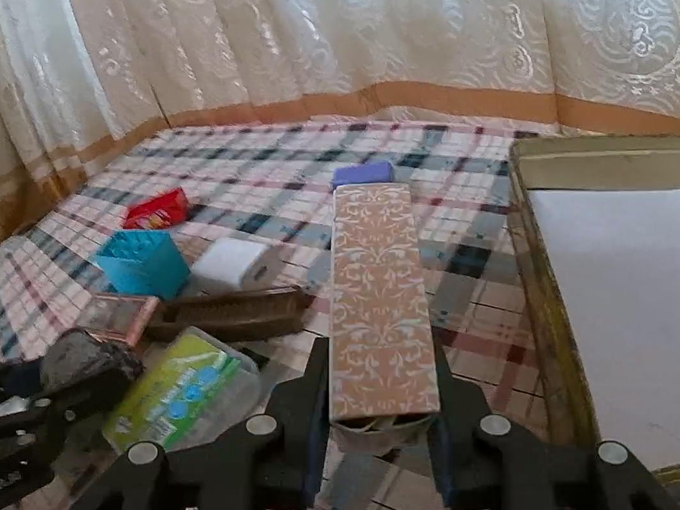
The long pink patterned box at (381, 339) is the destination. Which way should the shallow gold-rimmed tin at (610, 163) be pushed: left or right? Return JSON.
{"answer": "left"}

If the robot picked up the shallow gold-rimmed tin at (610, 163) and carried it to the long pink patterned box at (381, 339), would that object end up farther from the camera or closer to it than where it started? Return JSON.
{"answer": "closer"}

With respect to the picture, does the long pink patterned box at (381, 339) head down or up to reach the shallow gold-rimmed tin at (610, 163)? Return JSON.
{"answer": "up"}

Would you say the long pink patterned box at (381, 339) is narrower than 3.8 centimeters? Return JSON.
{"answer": true}

